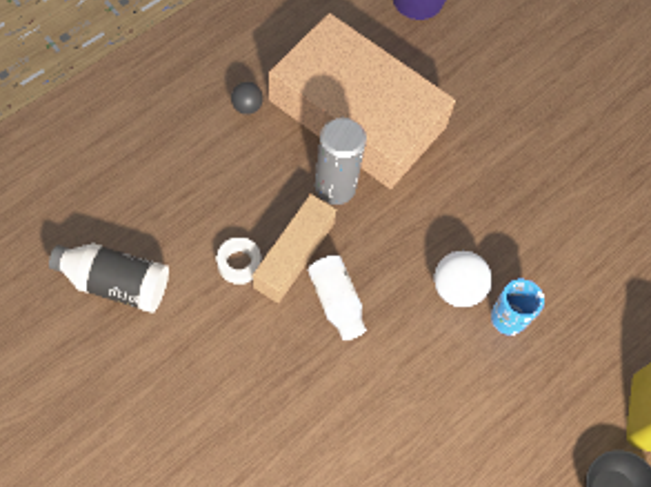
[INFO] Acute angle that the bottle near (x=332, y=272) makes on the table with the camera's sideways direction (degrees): 68
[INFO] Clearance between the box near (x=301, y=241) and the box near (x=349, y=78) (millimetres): 85
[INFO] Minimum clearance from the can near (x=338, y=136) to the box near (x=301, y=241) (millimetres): 19
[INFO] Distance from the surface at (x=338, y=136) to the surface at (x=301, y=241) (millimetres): 134
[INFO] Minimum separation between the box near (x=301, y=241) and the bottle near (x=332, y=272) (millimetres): 10
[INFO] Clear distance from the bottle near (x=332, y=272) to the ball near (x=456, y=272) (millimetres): 92
